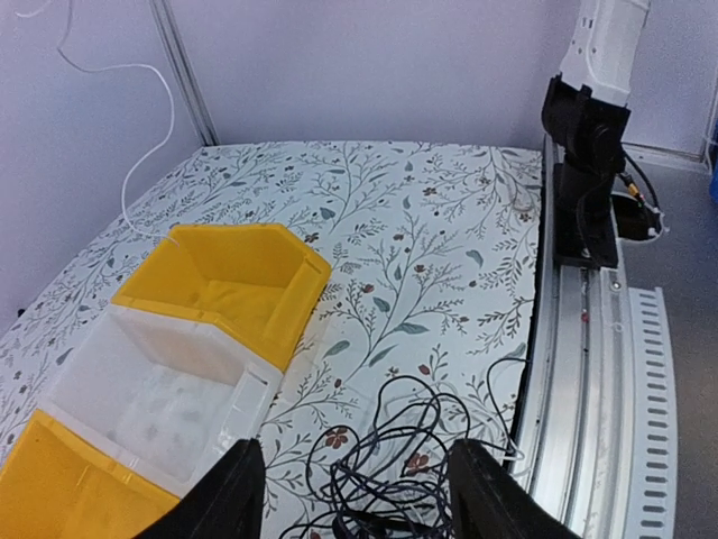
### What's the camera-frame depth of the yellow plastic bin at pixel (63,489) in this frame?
Looking through the camera, the yellow plastic bin at pixel (63,489) is about 22.9 cm away.

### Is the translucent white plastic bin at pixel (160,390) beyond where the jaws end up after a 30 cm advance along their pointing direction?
nope

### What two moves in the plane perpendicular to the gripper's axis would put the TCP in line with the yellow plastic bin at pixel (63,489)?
Before approaching the yellow plastic bin at pixel (63,489), the arm must first move 26.0 cm to the left and 19.1 cm down.

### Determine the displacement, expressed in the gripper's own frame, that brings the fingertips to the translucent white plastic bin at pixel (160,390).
The fingertips will meet the translucent white plastic bin at pixel (160,390) after a gripper-frame move of 18.7 cm to the left, 15.8 cm down and 17.4 cm forward.

